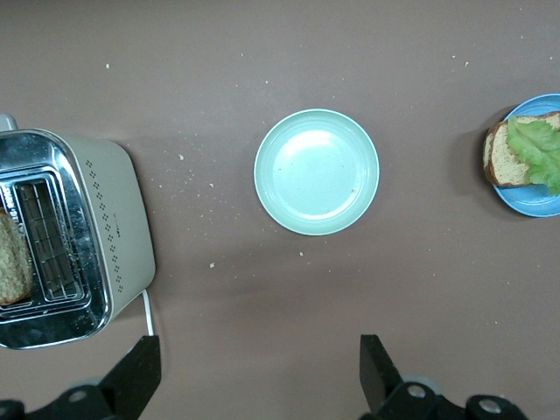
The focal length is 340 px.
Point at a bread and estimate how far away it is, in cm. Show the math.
Pixel: (16, 271)
Edges: (16, 224), (16, 301)
Size in the image = 301 − 224 = 77 px
True size ≈ 8.8 cm
Distance = focal length × true size / size in the image = 340 × 8.8 / 77 = 38.9 cm
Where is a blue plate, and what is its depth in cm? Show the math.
Pixel: (316, 162)
Edges: (272, 217), (361, 127)
Size in the image = √((361 − 272)² + (217 − 127)²) = 127 px
True size ≈ 19.9 cm
Distance = focal length × true size / size in the image = 340 × 19.9 / 127 = 53.3 cm
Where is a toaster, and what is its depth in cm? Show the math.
Pixel: (71, 194)
Edges: (77, 136), (77, 339)
Size in the image = 339 − 136 = 203 px
True size ≈ 24.3 cm
Distance = focal length × true size / size in the image = 340 × 24.3 / 203 = 40.7 cm
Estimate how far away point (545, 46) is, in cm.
55.1
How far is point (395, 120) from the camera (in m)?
0.556
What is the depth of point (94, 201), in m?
0.395
